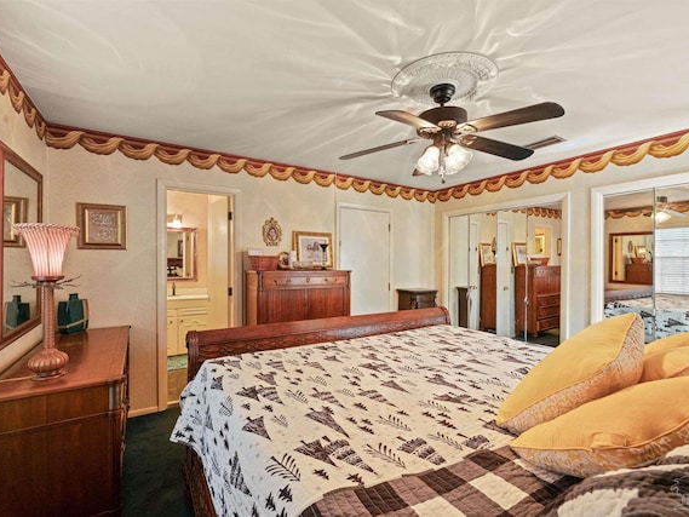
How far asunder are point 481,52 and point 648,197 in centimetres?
245

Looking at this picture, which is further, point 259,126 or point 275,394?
point 259,126

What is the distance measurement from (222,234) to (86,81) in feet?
6.96

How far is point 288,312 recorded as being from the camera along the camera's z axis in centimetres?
355

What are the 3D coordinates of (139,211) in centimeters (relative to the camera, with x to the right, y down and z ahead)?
(-189, -44, 321)

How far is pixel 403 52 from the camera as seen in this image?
178 centimetres

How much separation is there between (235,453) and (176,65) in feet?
6.52

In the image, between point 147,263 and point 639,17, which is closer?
point 639,17

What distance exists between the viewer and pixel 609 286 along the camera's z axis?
3.30 m

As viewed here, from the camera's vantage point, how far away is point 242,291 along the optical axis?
374 centimetres

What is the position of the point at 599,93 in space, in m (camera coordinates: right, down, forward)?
(1.67, -1.07, 2.20)

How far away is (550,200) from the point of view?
12.2 feet

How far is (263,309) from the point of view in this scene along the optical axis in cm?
343

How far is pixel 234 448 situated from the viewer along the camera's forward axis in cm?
125

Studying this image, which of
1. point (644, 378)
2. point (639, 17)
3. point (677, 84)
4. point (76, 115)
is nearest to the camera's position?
point (644, 378)

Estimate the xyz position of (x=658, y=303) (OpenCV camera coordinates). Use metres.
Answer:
(2.82, 0.40, 3.02)

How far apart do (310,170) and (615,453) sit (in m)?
3.85

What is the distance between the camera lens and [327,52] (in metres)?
1.80

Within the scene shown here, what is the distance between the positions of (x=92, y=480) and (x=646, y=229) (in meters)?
4.51

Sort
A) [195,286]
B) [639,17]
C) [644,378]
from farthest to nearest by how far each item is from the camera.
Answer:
[195,286]
[639,17]
[644,378]

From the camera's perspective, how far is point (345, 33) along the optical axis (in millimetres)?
1656

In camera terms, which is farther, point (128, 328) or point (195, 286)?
point (195, 286)

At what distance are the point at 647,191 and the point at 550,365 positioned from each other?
2.87 m
